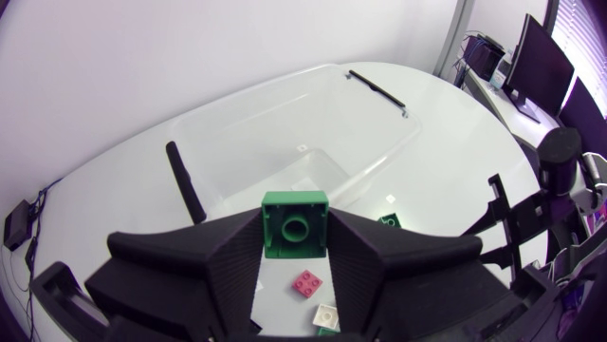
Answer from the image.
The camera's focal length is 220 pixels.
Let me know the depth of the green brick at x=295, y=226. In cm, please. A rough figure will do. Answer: 10 cm
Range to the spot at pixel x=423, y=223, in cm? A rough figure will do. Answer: 34 cm
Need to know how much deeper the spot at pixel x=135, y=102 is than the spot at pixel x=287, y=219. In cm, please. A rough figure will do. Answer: 32 cm
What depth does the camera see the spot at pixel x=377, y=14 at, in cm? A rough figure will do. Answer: 64 cm
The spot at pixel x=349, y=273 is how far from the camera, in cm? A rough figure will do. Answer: 6 cm
